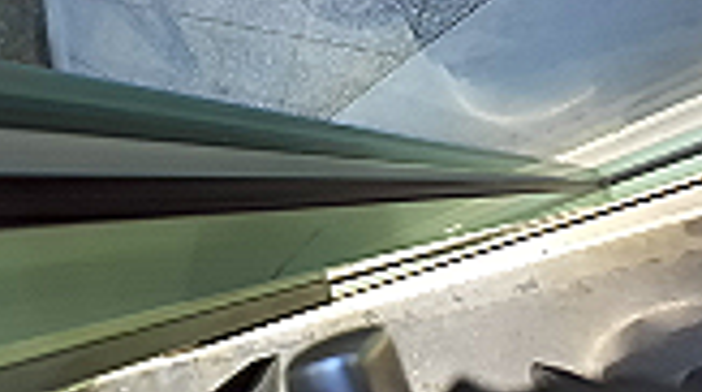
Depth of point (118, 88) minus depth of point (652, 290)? around -68cm
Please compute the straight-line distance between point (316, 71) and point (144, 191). around 105cm
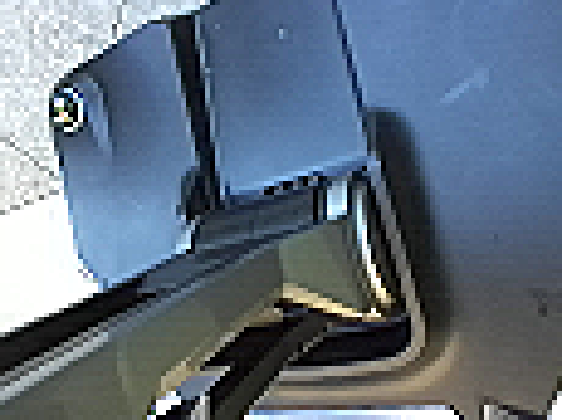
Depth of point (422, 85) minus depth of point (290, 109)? around -9cm
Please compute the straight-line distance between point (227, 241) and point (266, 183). around 14cm
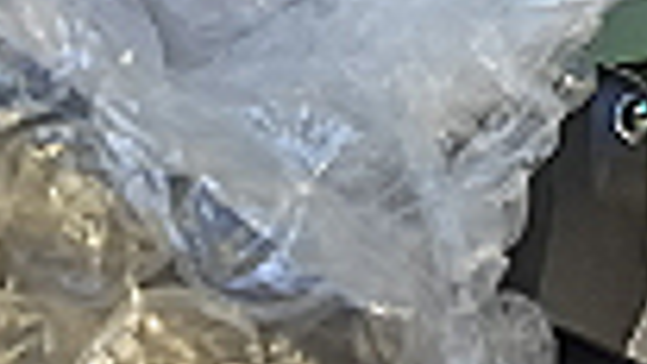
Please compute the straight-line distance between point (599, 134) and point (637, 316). around 19cm
